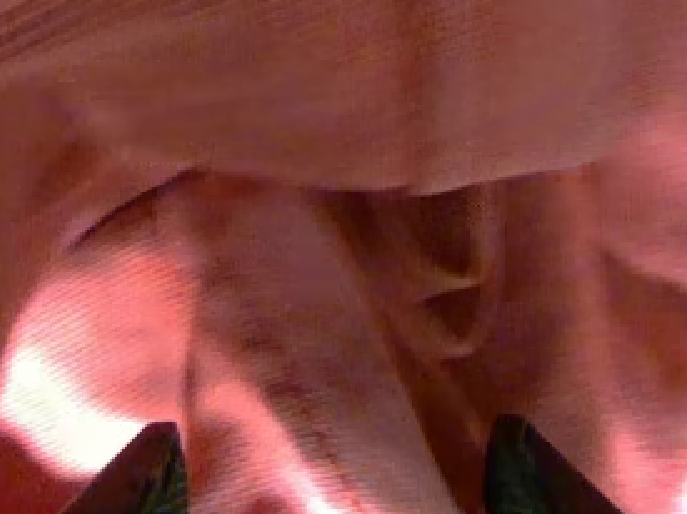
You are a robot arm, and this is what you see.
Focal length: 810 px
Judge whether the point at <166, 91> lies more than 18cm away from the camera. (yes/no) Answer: No
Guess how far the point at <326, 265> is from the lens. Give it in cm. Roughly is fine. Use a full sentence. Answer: Relative to the camera, the point at <326, 265> sits at a depth of 10cm.
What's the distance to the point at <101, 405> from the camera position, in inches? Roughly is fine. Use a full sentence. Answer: From the lens, the point at <101, 405> is about 4in away.
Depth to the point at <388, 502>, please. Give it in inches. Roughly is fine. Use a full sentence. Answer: Looking through the camera, the point at <388, 502> is about 4in away.
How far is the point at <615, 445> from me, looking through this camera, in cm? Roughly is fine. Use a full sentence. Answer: From the viewpoint of this photo, the point at <615, 445> is 11cm away.
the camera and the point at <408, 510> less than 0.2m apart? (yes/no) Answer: Yes
